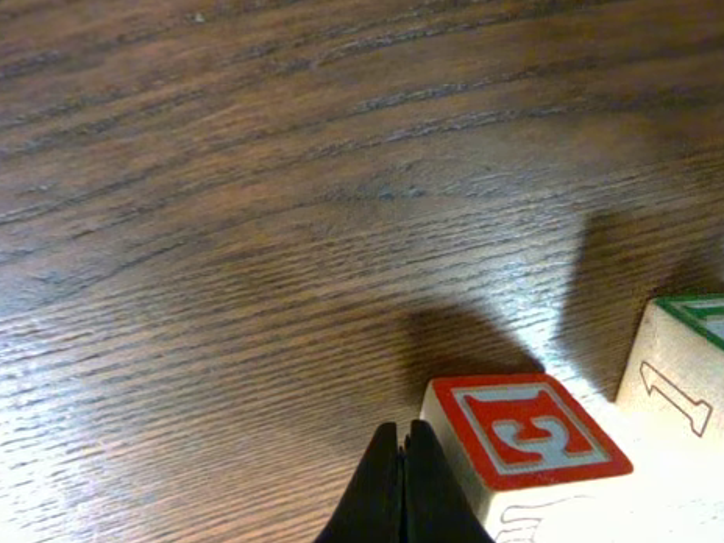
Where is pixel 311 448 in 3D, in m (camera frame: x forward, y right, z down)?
(0.104, -0.010, 0.036)

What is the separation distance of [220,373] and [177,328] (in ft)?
0.038

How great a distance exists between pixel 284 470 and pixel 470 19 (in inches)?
3.56

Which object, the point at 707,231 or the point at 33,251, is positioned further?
the point at 707,231

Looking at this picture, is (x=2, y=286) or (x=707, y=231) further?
(x=707, y=231)

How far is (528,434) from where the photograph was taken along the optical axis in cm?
8.9

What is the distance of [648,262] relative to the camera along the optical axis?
0.334 feet

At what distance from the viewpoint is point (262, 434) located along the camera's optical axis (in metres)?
0.100

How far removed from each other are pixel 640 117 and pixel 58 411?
114mm

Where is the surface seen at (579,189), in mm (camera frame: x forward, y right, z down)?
(91, 41, -15)

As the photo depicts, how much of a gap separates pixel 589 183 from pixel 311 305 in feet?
0.183

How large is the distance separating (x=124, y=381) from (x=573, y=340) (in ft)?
0.288

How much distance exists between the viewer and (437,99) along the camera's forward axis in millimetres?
79

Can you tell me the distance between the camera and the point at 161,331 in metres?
0.087

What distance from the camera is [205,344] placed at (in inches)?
3.53

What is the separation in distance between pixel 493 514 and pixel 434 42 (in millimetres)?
74

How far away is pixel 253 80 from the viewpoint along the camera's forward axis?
0.241 ft

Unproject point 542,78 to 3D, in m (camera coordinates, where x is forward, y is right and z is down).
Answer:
(0.081, 0.030, -0.032)

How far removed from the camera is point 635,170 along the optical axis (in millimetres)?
91

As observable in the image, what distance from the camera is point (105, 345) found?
8.6cm
